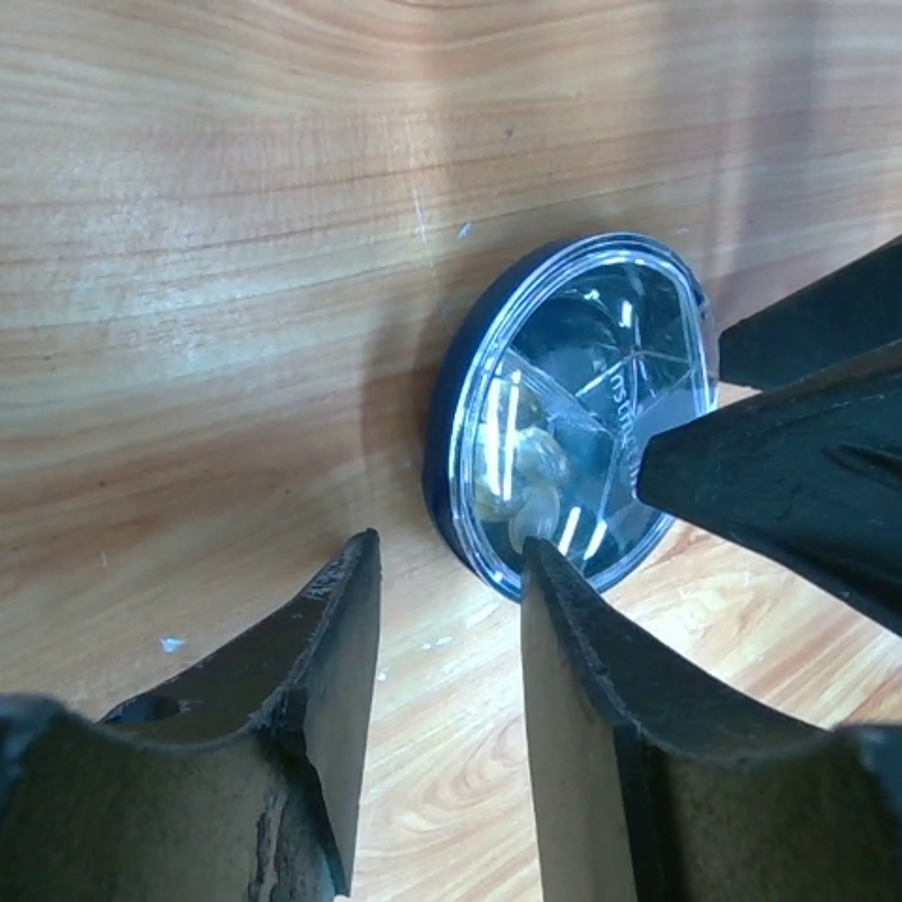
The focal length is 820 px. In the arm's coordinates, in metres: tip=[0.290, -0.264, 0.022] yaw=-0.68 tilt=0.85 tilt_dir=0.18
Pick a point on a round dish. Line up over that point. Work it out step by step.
Round dish: at (577, 423)
Spot straight below the gripper: (435, 546)
Gap right in the image: about 0.033 m
Gap up in the image: about 0.020 m
Image right, in the arm's axes = (cos(yaw), sin(yaw)) = (cos(-0.68), sin(-0.68)) = (0.778, -0.629)
Image up, in the arm's axes = (-sin(yaw), cos(yaw)) = (0.629, 0.778)
Move = gap right * image right + gap up * image up = 0.033 * (0.778, -0.629) + 0.020 * (0.629, 0.778) = (0.038, -0.005) m
Target = tip + move = (0.290, -0.264) + (0.038, -0.005) = (0.328, -0.269) m
Distance to move = sqrt(0.038^2 + (-0.005)^2) = 0.038 m
Lined up already (within 0.02 m)? 0.038 >= 0.02, so no
